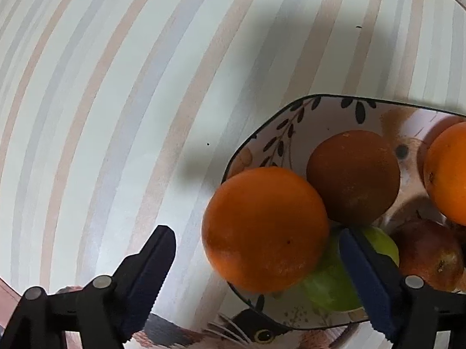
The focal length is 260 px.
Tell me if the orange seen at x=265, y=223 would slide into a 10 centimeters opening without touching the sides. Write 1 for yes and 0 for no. 1
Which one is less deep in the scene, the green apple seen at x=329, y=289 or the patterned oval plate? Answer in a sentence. Of the green apple seen at x=329, y=289 and the patterned oval plate, the lower depth value goes to the green apple.
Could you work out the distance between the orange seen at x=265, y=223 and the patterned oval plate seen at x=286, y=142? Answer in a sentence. The real-world distance between the orange seen at x=265, y=223 and the patterned oval plate seen at x=286, y=142 is approximately 7.0 centimeters.
